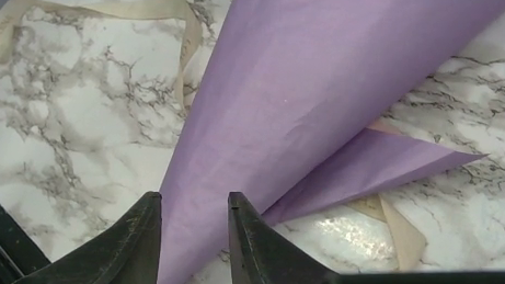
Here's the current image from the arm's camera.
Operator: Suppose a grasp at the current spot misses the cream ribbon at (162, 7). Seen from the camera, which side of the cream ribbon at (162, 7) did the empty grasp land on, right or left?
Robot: Right
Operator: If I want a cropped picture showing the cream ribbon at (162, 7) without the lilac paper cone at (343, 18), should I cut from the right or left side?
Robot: Right
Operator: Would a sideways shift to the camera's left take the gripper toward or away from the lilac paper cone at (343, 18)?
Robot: Away from
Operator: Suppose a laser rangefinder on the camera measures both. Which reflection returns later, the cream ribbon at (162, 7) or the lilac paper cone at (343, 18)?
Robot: The cream ribbon
